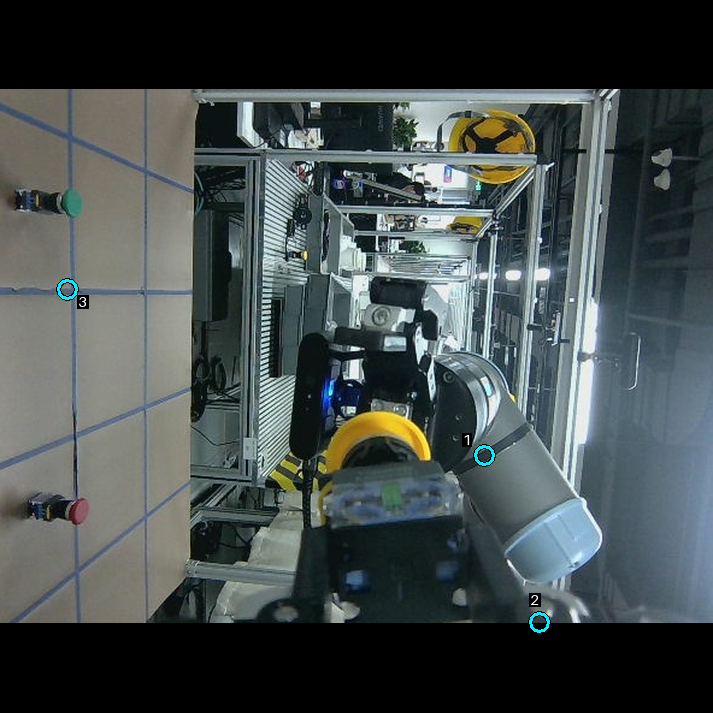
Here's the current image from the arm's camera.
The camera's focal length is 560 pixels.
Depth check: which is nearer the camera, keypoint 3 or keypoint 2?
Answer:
Keypoint 2
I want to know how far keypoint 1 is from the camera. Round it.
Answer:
Approx. 0.42 m
